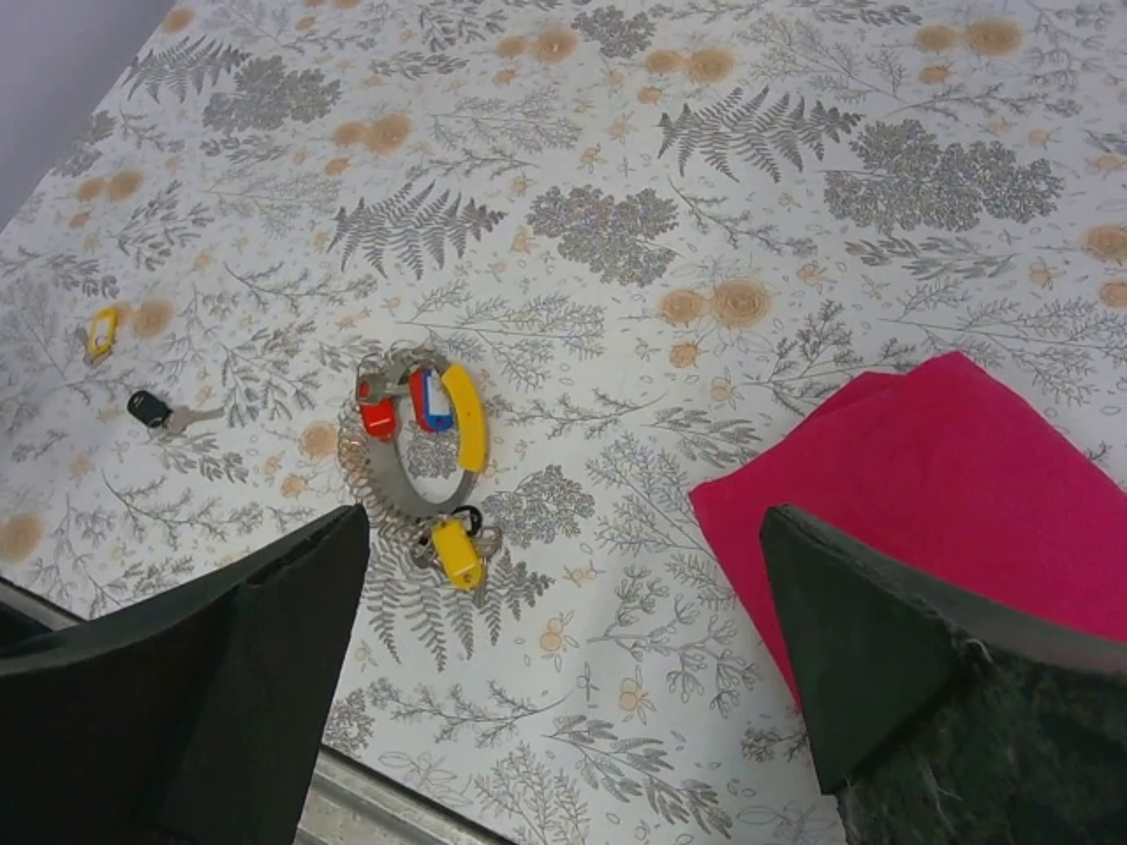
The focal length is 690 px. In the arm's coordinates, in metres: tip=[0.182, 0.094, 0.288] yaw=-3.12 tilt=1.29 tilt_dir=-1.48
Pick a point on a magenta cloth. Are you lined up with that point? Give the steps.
Magenta cloth: pixel (934, 465)
Spot straight below the gripper: (675, 650)
Offset right in the picture ≈ 0.152 m
Offset up in the picture ≈ 0.093 m
Picture right, in the arm's axes = (cos(yaw), sin(yaw)) = (cos(-3.12), sin(-3.12)) = (-1.000, -0.022)
Picture up, in the arm's axes = (-sin(yaw), cos(yaw)) = (0.022, -1.000)
Move = offset right · picture right + offset up · picture up = 0.152 · (-1.000, -0.022) + 0.093 · (0.022, -1.000) = (-0.150, -0.096) m
Goal = tip + move = (0.182, 0.094) + (-0.150, -0.096) = (0.032, -0.002) m
Distance to move = √((-0.150)² + (-0.096)²) = 0.178 m
Lined up (within 0.02 m)? 0.178 ≥ 0.02, so no
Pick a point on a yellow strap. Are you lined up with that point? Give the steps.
Yellow strap: pixel (455, 379)
Spot straight below the gripper: (675, 650)
Offset right in the picture ≈ -0.142 m
Offset up in the picture ≈ 0.182 m
Picture right, in the arm's axes = (cos(yaw), sin(yaw)) = (cos(-3.12), sin(-3.12)) = (-1.000, -0.022)
Picture up, in the arm's axes = (-sin(yaw), cos(yaw)) = (0.022, -1.000)
Move = offset right · picture right + offset up · picture up = -0.142 · (-1.000, -0.022) + 0.182 · (0.022, -1.000) = (0.146, -0.179) m
Goal = tip + move = (0.182, 0.094) + (0.146, -0.179) = (0.328, -0.085) m
Distance to move = √(0.146² + (-0.179)²) = 0.231 m
Lined up (within 0.02 m)? 0.231 ≥ 0.02, so no
